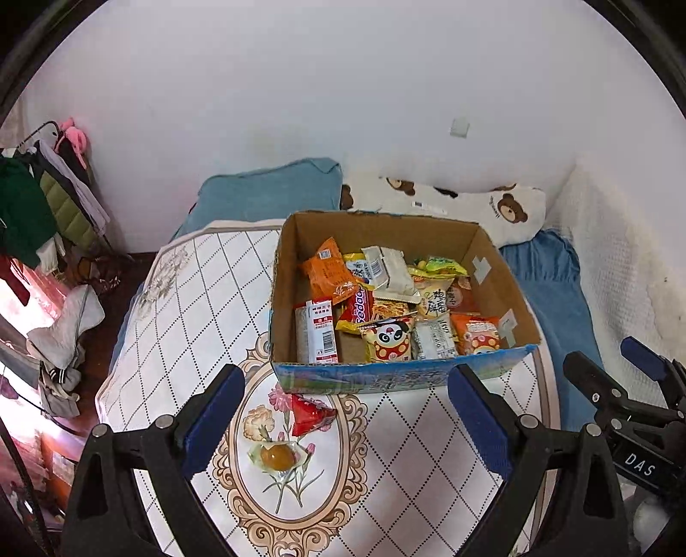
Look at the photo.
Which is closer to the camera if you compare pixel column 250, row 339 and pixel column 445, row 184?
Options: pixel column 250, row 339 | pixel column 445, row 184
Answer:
pixel column 250, row 339
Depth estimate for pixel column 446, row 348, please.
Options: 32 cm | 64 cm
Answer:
32 cm
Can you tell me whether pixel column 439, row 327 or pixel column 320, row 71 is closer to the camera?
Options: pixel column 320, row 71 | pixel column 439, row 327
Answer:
pixel column 439, row 327
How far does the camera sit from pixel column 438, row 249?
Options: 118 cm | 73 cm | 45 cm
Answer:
45 cm
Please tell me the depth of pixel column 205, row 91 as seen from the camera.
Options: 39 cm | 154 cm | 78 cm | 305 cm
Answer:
78 cm
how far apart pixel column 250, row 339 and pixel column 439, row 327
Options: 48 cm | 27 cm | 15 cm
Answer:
27 cm
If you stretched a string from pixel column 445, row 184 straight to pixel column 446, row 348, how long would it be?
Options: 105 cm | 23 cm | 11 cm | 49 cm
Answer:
105 cm
